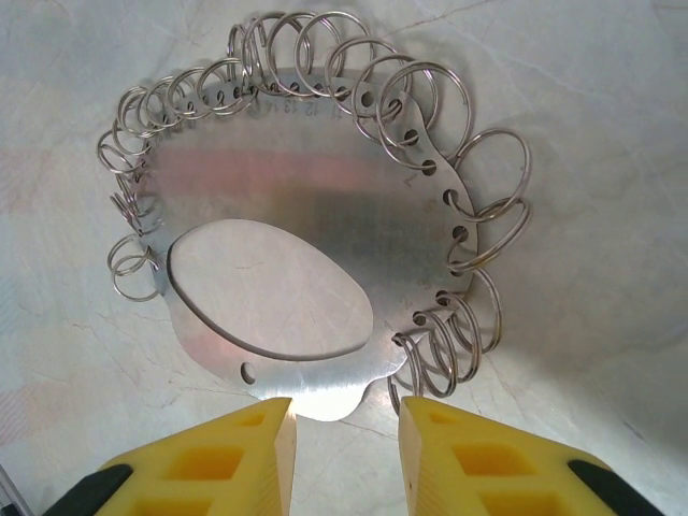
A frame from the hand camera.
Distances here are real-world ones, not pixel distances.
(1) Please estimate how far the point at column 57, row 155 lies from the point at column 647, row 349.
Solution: Approximately 31.3 cm.
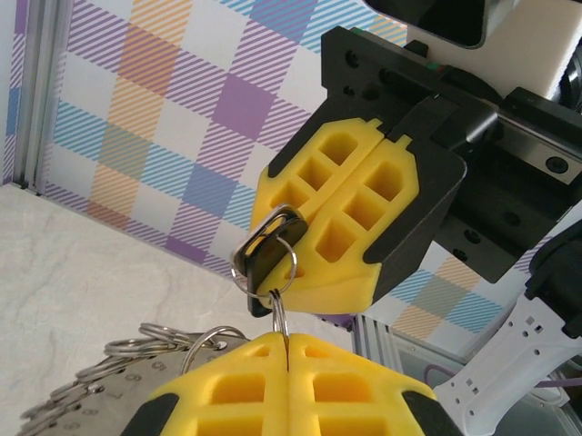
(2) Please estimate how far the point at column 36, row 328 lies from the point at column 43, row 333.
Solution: Approximately 1.2 cm.
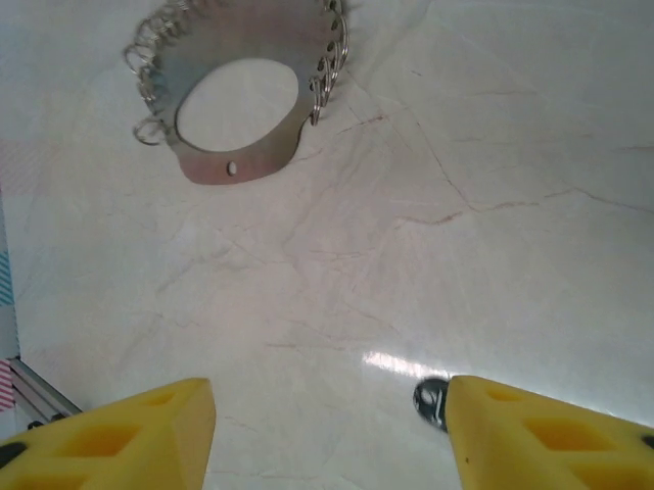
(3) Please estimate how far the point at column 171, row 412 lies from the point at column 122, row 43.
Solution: Approximately 32.8 cm.
